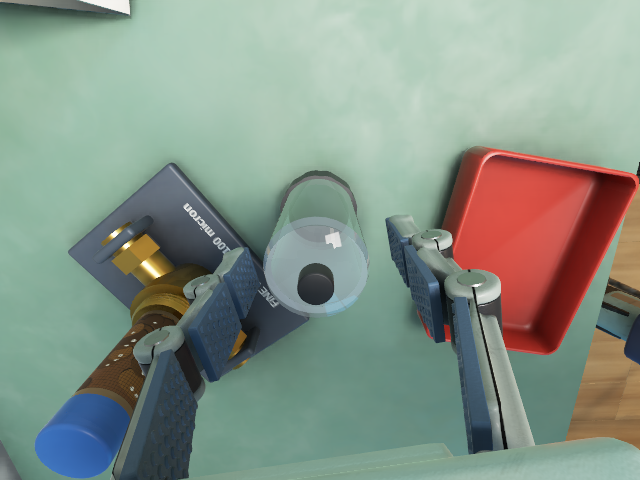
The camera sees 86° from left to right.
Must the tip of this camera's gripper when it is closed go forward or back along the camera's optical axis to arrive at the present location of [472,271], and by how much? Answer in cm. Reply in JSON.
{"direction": "back", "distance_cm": 6.0}

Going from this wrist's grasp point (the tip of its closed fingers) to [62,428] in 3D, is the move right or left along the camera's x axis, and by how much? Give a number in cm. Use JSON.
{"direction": "left", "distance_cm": 10.8}

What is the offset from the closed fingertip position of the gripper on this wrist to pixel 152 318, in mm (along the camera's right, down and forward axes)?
(-107, 36, 51)

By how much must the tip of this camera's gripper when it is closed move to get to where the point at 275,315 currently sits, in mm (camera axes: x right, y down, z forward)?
(-38, 51, 128)

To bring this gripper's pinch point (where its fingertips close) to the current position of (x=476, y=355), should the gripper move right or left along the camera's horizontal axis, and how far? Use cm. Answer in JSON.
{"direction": "right", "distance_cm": 3.6}

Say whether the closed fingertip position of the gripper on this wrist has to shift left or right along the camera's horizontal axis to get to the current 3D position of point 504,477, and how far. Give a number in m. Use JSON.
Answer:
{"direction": "right", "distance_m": 0.020}

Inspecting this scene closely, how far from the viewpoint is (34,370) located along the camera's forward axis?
33.5 cm

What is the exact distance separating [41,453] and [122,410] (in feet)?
0.108

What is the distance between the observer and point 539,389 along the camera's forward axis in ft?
1.108

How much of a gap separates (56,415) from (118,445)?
3.0 centimetres

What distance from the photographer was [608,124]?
0.818 ft

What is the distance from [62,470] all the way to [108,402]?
3.3cm

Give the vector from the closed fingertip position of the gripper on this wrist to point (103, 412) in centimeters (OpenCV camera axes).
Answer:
(-9.8, 6.4, -1.4)

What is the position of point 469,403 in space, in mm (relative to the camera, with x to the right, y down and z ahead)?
(29, 32, 68)

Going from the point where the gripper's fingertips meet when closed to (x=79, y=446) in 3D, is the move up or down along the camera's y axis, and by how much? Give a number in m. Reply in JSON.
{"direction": "down", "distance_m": 0.075}

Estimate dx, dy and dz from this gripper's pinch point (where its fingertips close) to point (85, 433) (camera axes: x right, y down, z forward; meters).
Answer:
(-0.099, 0.068, -0.024)

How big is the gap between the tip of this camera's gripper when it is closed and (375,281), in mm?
137

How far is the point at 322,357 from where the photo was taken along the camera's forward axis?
326 millimetres

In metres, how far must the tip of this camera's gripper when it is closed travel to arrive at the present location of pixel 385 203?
0.122

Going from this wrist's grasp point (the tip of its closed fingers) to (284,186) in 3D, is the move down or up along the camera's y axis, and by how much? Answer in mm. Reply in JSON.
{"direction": "up", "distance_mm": 55}
